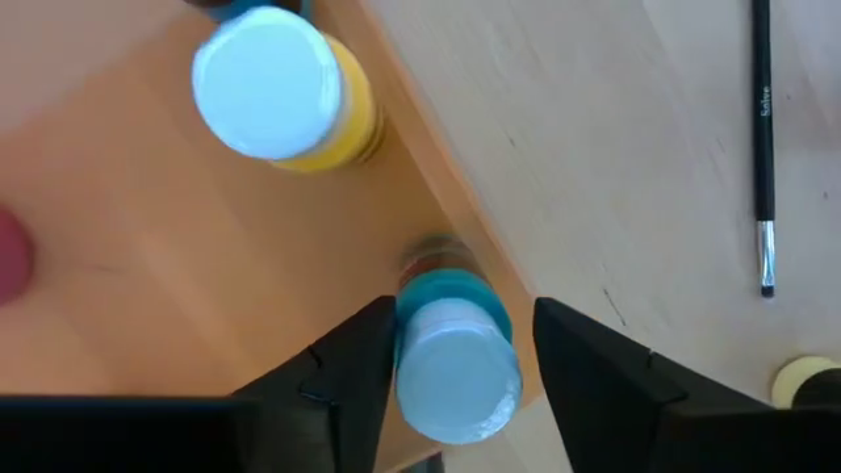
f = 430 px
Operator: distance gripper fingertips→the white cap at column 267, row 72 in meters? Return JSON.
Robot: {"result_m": 0.071}
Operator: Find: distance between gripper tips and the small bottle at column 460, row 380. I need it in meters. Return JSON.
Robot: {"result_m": 0.024}
